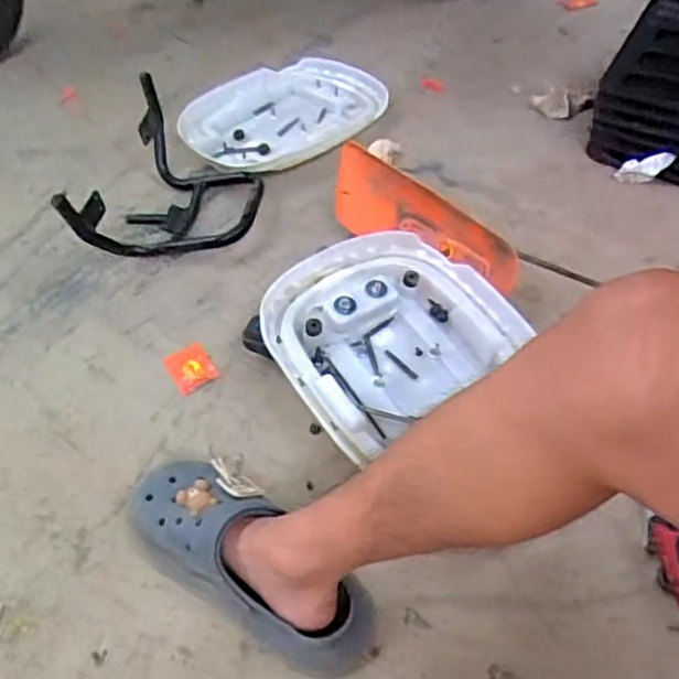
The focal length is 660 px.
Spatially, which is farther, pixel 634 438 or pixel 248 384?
pixel 248 384

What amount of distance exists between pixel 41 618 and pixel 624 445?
0.572m

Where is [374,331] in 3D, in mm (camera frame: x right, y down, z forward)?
(41, -10, 787)

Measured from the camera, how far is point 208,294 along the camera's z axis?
3.030 ft

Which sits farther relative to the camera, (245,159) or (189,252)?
(245,159)

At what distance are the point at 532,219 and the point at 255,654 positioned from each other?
71.3cm

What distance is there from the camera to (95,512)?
711mm

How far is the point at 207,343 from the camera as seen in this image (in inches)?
33.83

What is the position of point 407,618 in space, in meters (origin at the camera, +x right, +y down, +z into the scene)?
(0.063, 0.259, 0.616)

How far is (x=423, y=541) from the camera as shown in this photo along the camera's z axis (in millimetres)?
480

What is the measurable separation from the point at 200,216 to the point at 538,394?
783 millimetres

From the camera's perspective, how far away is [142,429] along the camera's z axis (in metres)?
0.782

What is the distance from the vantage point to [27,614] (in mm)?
646

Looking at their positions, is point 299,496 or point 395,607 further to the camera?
point 299,496

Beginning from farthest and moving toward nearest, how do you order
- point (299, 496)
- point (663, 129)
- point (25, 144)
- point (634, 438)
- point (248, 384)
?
point (25, 144), point (663, 129), point (248, 384), point (299, 496), point (634, 438)

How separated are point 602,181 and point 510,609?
703mm

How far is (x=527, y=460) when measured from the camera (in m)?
0.397

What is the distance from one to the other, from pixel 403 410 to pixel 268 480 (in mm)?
167

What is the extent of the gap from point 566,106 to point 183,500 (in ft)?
3.100

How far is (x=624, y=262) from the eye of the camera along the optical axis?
94.6 cm

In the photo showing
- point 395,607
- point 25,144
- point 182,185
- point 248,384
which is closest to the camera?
point 395,607

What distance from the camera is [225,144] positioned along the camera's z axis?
1.135 meters

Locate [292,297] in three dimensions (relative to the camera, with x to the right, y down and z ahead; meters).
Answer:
(-0.056, -0.051, 0.800)
